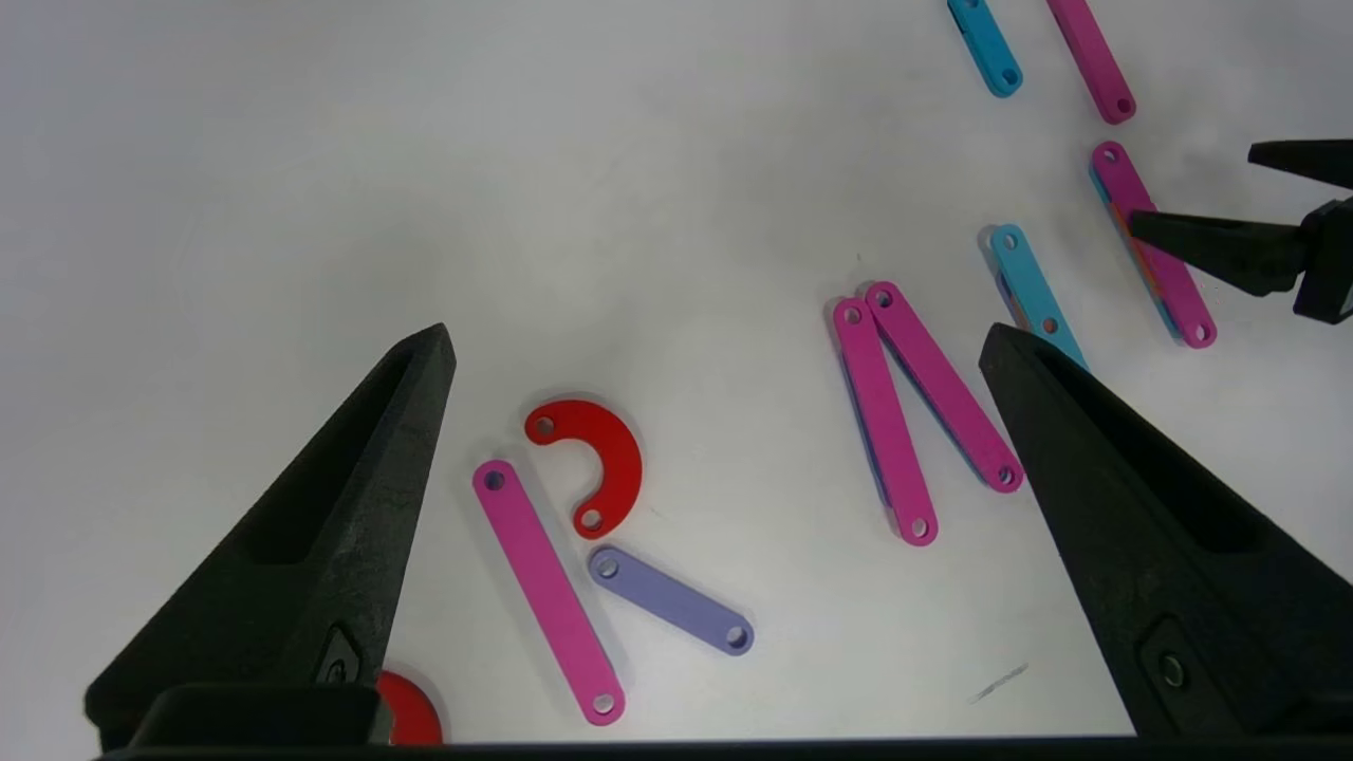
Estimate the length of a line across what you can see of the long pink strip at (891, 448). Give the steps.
Actual size: about 13.1 cm
Edges: (843, 299), (922, 545)
Size in the image = sqrt((922 - 843)^2 + (545 - 299)^2) = 258 px
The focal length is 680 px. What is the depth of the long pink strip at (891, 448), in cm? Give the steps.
Distance = focal length * actual size / size in the image = 680 * 13.1 / 258 = 34.5 cm
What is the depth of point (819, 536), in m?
0.344
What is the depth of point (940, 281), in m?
0.372
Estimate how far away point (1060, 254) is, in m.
0.385
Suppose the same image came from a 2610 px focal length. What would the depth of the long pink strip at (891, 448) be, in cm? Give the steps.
Distance = focal length * actual size / size in the image = 2610 * 13.1 / 258 = 132.5 cm
